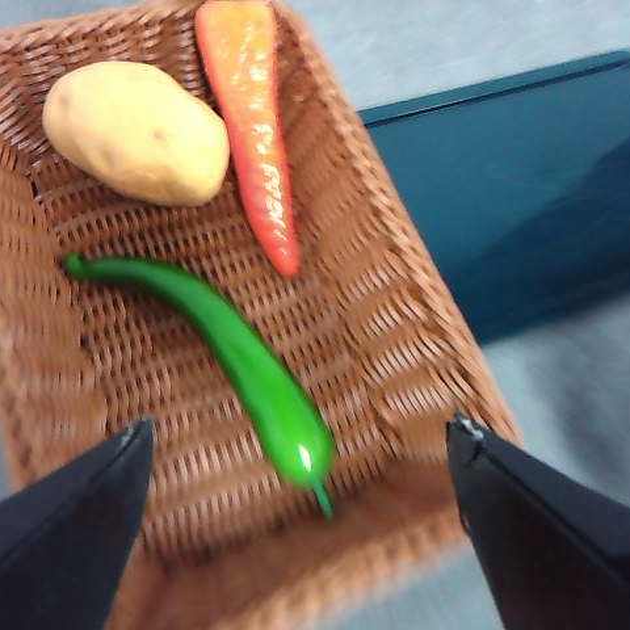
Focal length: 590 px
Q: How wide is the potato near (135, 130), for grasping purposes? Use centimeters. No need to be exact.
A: 6 cm.
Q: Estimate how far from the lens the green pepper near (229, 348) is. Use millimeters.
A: 277 mm.
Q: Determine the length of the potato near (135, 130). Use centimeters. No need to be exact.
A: 9 cm.
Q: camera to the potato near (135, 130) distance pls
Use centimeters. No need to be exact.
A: 29 cm.
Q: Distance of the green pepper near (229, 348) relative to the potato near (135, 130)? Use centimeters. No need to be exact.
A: 11 cm.
